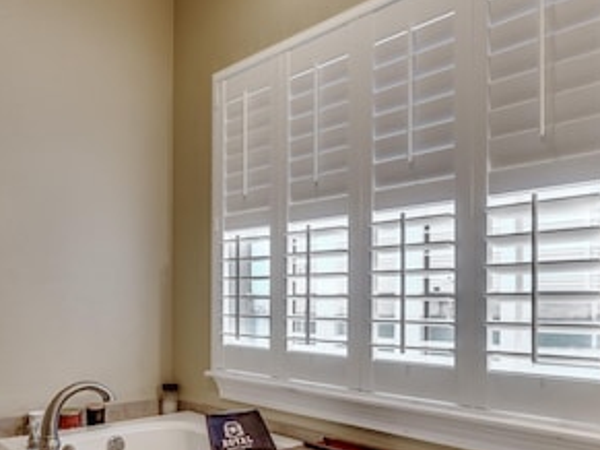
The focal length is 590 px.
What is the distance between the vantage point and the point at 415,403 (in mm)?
1873

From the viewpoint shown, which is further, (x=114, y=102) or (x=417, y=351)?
(x=114, y=102)

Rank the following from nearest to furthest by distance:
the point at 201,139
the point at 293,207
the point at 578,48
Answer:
the point at 578,48 → the point at 293,207 → the point at 201,139

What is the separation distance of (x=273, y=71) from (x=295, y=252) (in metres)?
0.72

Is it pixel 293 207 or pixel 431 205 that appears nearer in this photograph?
pixel 431 205

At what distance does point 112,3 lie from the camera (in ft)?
8.85

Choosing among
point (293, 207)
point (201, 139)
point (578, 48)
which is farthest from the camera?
point (201, 139)

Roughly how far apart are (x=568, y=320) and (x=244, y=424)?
99 cm

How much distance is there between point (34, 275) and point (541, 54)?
6.10 feet

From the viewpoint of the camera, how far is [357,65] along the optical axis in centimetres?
214

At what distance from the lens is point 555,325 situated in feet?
5.40

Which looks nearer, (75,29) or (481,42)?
(481,42)

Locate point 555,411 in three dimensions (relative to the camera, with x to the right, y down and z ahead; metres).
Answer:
(0.63, 0.49, 1.64)

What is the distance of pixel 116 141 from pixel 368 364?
149cm

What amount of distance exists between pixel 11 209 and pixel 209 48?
1158 millimetres

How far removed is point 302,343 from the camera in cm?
221

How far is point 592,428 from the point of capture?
1584 mm

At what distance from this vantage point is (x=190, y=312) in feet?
8.79

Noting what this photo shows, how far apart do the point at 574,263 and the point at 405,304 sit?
18.8 inches

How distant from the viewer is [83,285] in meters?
2.42

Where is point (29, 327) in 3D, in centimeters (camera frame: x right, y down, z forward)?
(-111, 41, 221)

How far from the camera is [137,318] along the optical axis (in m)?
2.61

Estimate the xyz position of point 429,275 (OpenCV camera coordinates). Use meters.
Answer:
(0.36, 0.16, 1.88)
